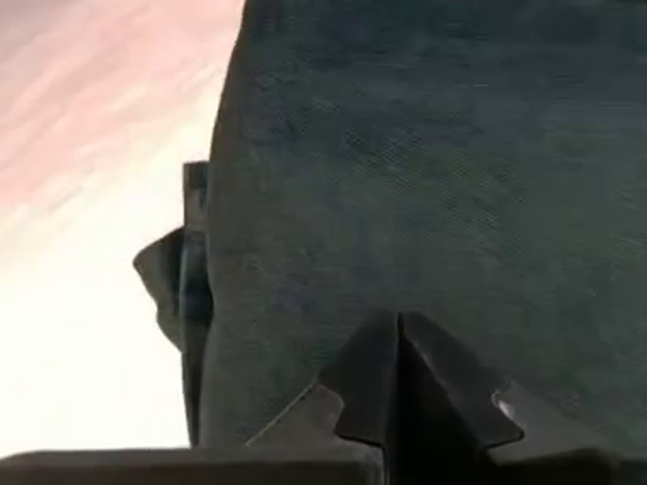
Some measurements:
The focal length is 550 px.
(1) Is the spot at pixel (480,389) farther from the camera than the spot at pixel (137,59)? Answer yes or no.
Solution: No
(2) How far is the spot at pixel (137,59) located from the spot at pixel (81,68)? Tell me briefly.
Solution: Close to 0.021 m.
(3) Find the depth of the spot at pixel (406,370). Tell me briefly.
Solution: Close to 0.087 m.
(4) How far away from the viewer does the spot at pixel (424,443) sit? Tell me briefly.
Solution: Roughly 0.080 m from the viewpoint.
